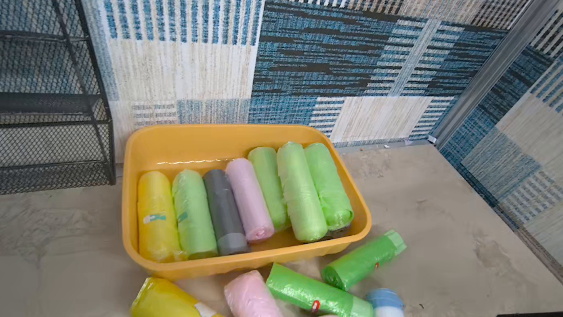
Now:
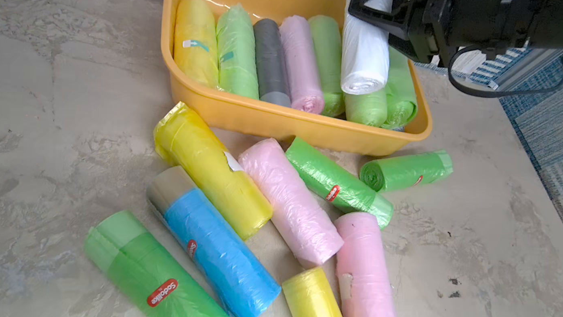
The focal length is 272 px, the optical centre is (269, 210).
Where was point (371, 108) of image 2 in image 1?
[311, 227]
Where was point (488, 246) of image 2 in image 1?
[463, 304]
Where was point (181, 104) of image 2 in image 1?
[149, 279]
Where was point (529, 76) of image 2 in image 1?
[459, 126]
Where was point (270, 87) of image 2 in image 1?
[225, 230]
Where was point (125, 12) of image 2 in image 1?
[97, 195]
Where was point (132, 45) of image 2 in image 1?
[105, 224]
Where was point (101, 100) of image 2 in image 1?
[82, 286]
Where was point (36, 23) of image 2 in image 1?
[24, 233]
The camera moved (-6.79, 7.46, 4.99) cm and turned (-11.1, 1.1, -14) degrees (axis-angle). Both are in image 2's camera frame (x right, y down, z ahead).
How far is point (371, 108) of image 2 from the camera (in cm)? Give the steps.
In image 1: (311, 227)
Lens distortion: small, but non-square pixels can throw off triangulation
Depth ≈ 31.8 cm
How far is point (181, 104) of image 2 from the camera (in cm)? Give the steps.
In image 1: (149, 279)
Lens distortion: small, but non-square pixels can throw off triangulation
Depth ≈ 27.0 cm
